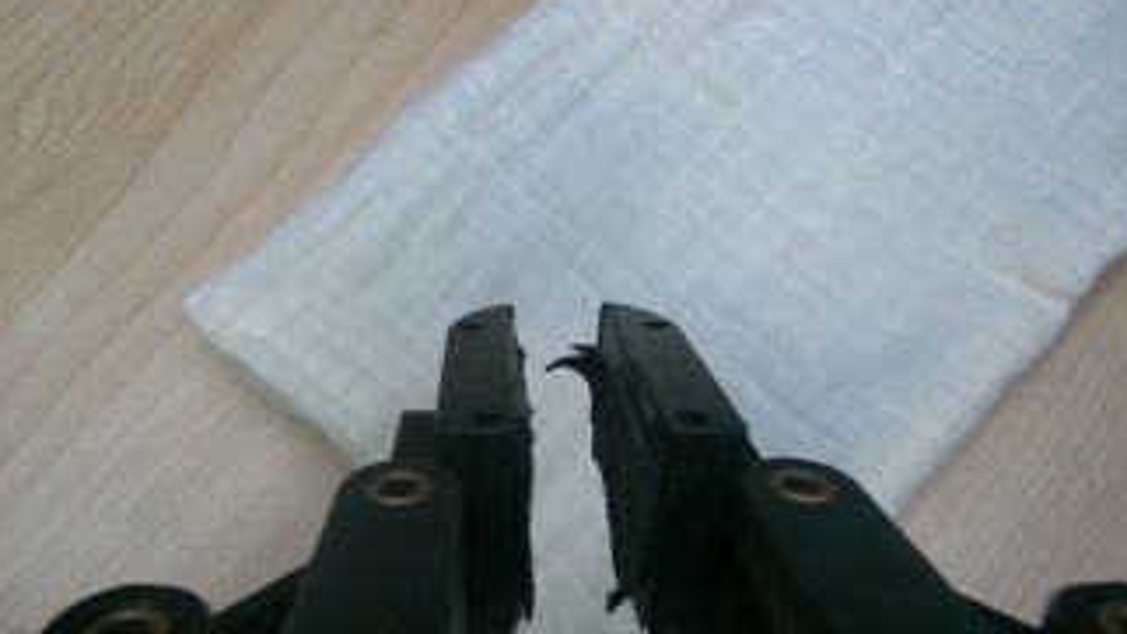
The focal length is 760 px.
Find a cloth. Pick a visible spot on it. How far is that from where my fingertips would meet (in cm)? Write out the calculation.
Where the fingertips would meet: at (572, 395), depth ≈ 11.2 cm
Cloth: at (827, 155), depth ≈ 18.8 cm
Forward = object depth − fingertip depth = 18.8 − 11.2 = 7.6 cm
Right of the fingertips ≈ 7.0 cm
Down from the fingertips ≈ -5.8 cm
Distance = √(forward² + right² + down²) = √(7.6² + 7.0² + (-5.8)²) = 11.8 cm
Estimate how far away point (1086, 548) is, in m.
0.156
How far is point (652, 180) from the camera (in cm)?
18.4
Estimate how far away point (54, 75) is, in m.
0.193
